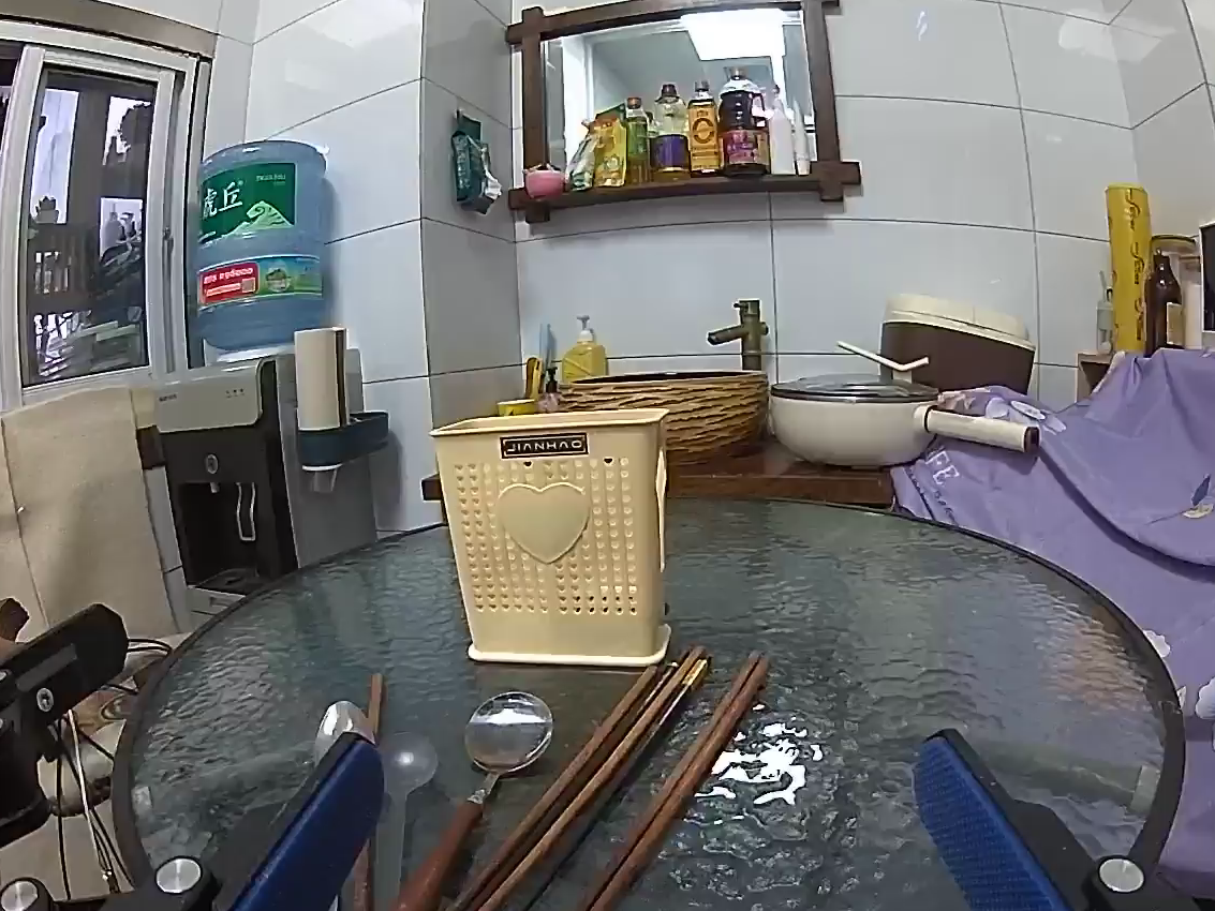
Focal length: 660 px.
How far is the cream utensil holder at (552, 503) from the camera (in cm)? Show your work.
Physical size ~ 13.3 cm
Edge pixels: (452, 544), (661, 537)
Size in the image = sqrt((661 - 452)**2 + (544 - 537)**2) = 209 px
Depth = focal length * physical size / size in the image = 660 * 13.3 / 209 = 42.0 cm
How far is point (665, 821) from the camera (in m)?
0.268
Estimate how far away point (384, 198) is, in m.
1.054
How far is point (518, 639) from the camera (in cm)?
42.6
